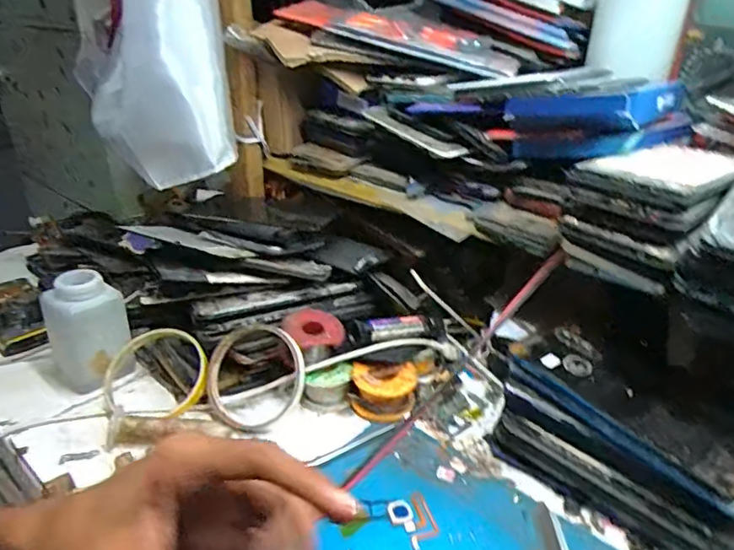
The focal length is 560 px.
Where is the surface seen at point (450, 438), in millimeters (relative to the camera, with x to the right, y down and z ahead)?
(66, 129, 447)

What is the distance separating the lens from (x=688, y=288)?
1.097ft

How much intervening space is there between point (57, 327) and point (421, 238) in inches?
13.36

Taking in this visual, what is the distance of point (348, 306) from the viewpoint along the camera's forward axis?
1.780 feet

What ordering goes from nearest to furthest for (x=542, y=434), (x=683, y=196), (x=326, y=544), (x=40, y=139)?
(x=683, y=196), (x=326, y=544), (x=542, y=434), (x=40, y=139)

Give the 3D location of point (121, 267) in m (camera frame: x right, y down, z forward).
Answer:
(-0.279, -0.008, 0.644)

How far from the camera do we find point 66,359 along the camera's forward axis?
49.2 cm

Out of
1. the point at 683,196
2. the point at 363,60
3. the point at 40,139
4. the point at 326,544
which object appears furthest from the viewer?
the point at 40,139

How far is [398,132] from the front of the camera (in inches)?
20.53

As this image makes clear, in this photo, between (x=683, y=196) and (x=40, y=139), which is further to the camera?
(x=40, y=139)

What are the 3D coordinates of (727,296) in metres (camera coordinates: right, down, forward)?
(0.204, 0.012, 0.319)

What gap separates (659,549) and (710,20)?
1.518ft

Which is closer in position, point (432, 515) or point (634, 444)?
point (634, 444)

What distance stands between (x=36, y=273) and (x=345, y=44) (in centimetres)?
46.6

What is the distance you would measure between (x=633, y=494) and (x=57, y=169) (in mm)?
1161

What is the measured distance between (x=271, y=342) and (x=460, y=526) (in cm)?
21.7

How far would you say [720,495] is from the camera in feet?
1.013

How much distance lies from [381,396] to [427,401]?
0.048 m

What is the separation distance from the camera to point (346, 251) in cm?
56.9

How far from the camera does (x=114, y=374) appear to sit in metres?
0.516

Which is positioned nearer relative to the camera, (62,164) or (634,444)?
(634,444)

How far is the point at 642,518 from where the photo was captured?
35.6cm

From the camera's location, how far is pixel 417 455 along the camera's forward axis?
432mm
